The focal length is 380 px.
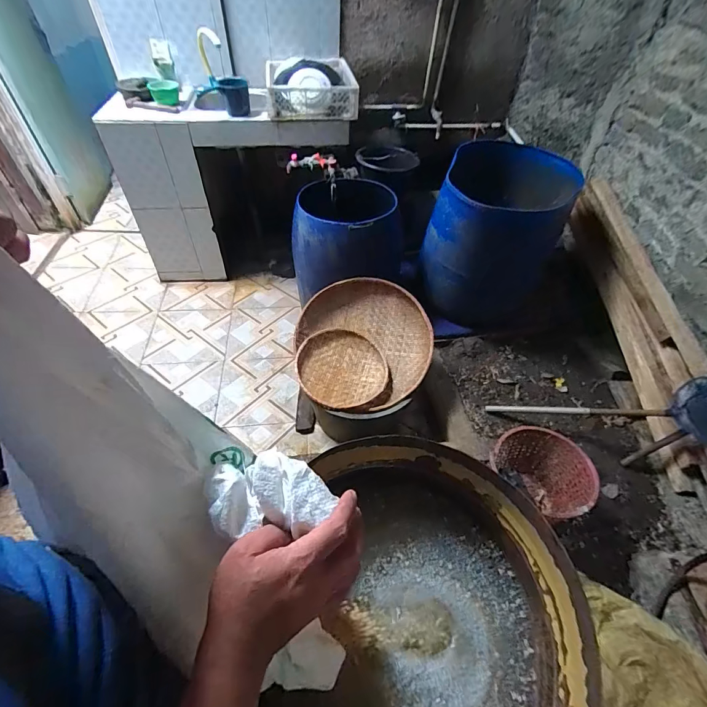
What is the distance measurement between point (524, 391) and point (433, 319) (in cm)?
52.2

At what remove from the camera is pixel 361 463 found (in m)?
0.849

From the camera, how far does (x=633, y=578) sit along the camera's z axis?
115.1 cm

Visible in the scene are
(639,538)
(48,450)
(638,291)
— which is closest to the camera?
(48,450)

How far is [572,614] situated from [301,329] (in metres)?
1.205

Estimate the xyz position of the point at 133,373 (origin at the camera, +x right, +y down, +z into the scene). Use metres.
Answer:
(-0.174, 0.016, 0.299)

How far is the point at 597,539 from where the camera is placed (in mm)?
1233

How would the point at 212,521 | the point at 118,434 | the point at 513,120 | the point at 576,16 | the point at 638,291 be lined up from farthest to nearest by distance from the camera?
the point at 513,120 > the point at 576,16 > the point at 638,291 > the point at 212,521 > the point at 118,434

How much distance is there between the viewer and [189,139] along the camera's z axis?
1710mm

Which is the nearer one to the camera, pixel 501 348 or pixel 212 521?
pixel 212 521

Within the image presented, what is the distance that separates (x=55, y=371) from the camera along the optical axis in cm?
25.0

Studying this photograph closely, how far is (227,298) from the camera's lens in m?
2.257

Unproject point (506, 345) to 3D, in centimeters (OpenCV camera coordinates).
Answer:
(73.7, -3.7, 181.7)

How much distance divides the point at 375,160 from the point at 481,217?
0.564m

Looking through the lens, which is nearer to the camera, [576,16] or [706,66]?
[706,66]

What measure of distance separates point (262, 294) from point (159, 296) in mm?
606

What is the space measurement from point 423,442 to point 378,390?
26.63 inches

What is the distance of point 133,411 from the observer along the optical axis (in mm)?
292

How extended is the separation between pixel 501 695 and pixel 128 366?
2.816 ft

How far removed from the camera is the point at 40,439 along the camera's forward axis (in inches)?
10.02

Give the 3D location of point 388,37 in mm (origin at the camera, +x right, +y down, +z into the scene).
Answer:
(177, -1585, 1898)

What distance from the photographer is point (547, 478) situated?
4.256ft

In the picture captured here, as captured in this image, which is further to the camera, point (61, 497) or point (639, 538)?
point (639, 538)
